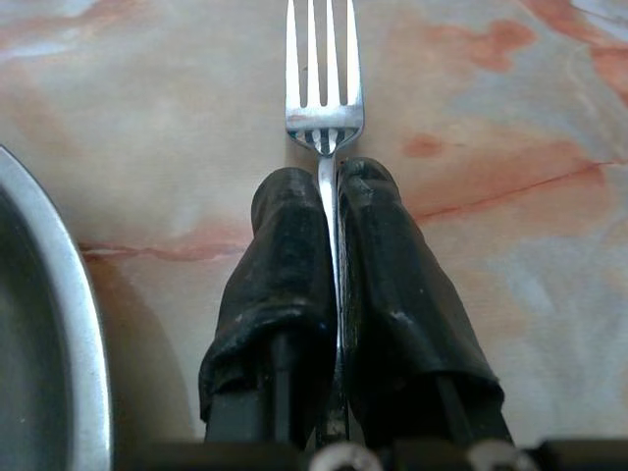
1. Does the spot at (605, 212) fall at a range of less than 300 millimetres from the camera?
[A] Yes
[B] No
A
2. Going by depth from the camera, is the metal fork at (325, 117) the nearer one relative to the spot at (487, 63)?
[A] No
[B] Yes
B
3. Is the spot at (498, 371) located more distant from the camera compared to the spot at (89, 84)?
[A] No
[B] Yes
A
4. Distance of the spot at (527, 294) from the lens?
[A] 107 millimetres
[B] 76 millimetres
A
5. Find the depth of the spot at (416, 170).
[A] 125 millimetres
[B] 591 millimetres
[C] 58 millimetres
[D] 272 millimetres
A
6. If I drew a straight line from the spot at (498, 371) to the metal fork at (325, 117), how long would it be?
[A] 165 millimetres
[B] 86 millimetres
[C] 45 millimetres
B
